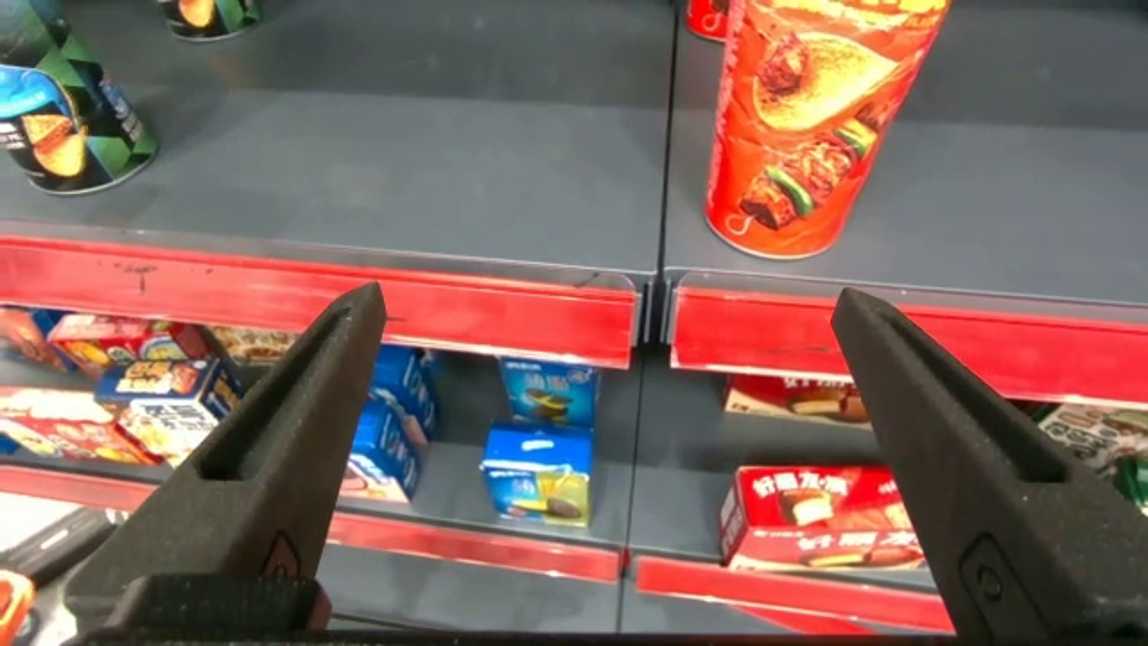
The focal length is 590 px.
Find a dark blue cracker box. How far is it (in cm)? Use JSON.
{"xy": [540, 456], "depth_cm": 49.7}
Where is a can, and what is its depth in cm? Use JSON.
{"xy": [822, 54], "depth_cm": 19.7}
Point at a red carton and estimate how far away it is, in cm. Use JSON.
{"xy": [811, 517], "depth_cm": 48.6}
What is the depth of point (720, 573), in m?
0.545
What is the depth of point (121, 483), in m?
0.610
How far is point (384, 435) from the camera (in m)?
0.527
